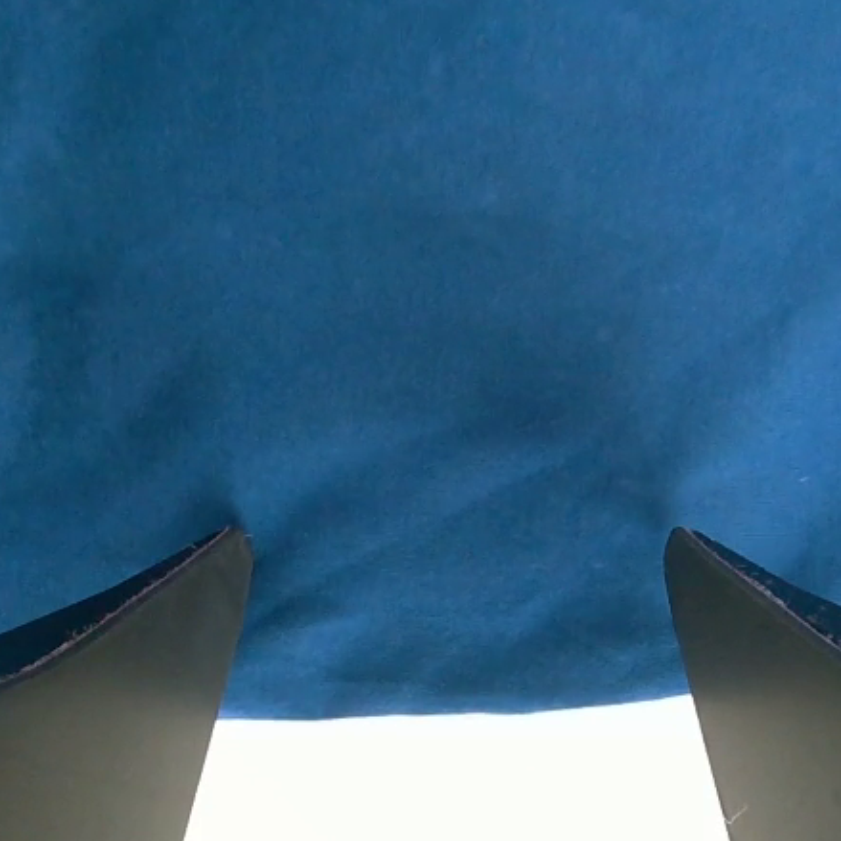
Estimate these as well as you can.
**Question:** fingers to the blue cloth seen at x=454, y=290 how far
A. 7 cm
B. 5 cm
**Answer:** B.

